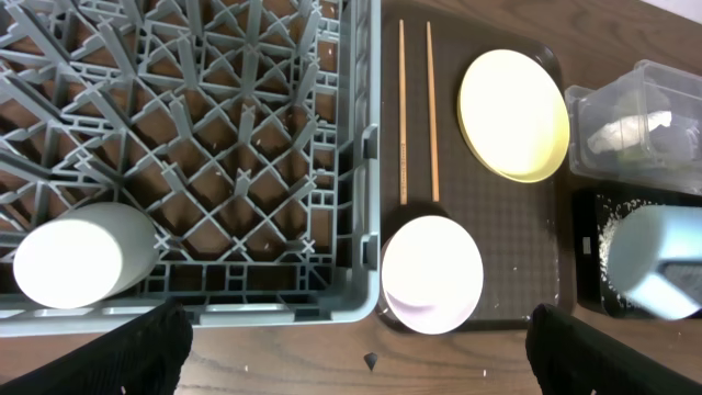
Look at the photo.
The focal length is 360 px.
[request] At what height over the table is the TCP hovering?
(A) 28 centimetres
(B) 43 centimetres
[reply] A
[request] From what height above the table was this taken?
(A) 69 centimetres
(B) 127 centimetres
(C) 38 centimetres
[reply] C
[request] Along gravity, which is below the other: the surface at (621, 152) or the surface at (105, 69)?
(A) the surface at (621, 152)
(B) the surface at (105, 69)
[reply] B
